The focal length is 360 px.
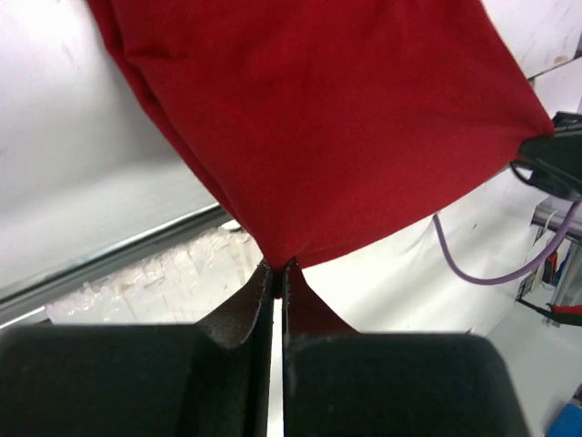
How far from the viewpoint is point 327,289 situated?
376 millimetres

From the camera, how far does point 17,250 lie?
0.624 feet

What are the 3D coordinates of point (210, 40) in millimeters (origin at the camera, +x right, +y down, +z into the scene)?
(-46, -97, 189)

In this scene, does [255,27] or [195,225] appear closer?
[255,27]

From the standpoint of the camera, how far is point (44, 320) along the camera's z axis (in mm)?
206

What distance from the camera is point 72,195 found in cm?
19.6

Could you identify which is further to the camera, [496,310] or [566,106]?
[496,310]

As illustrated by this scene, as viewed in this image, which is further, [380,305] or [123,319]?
[380,305]

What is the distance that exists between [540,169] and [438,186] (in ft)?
0.33

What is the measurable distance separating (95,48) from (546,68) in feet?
1.92

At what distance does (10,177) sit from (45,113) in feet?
0.12

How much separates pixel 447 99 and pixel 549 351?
2.61 meters

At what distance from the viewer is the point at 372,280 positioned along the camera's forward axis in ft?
1.41

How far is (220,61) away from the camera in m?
0.19

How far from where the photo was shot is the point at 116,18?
0.17 meters

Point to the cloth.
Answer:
(309, 127)

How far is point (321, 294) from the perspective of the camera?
1.221ft

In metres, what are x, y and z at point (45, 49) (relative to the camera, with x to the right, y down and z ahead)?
(-0.119, -0.081, 0.166)
